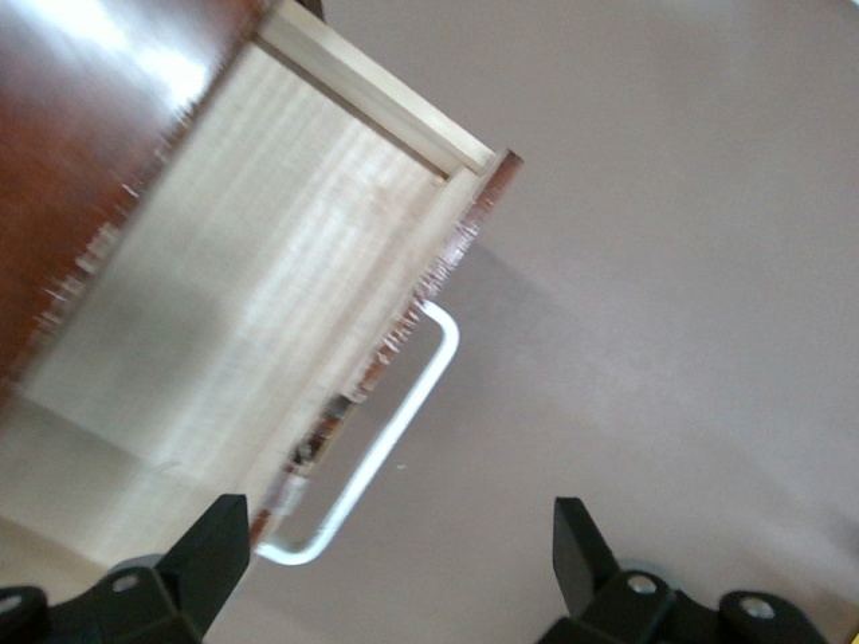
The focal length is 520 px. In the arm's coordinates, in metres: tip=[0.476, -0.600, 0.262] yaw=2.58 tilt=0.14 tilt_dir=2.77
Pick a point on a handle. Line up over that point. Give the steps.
Handle: pixel (282, 550)
Going straight down, the gripper lands at: (384, 425)
Error right in the image ≈ -0.055 m
Error up in the image ≈ -0.058 m
Image right, in the arm's axes = (cos(yaw), sin(yaw)) = (cos(2.58), sin(2.58)) = (-0.846, 0.533)
Image up, in the arm's axes = (-sin(yaw), cos(yaw)) = (-0.533, -0.846)
Move = error right · image right + error up · image up = -0.055 · (-0.846, 0.533) + (-0.058) · (-0.533, -0.846) = (0.077, 0.020) m
New position = tip + move = (0.476, -0.600) + (0.077, 0.020) = (0.553, -0.580) m
Length of the move = √(0.077² + 0.020²) = 0.080 m
Lined up to begin with (within 0.02 m)? 0.080 ≥ 0.02, so no
